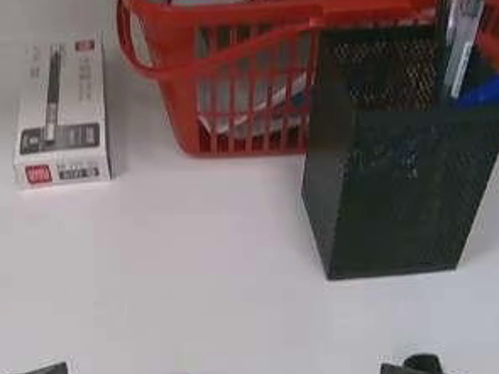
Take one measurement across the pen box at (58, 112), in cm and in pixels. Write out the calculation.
Actual size ≈ 5.7 cm
Opposite edges: (18, 116), (106, 109)
Size in the image = √((106 − 18)² + (116 − 109)²) = 88 px
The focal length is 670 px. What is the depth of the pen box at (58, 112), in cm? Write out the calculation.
Depth = focal length × actual size / size in the image = 670 × 5.7 / 88 = 43.4 cm
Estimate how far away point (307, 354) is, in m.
0.32
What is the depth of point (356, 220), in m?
0.33
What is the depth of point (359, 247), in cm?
33.8
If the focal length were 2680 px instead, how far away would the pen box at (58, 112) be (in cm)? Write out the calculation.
Depth = focal length × actual size / size in the image = 2680 × 5.7 / 88 = 173.6 cm
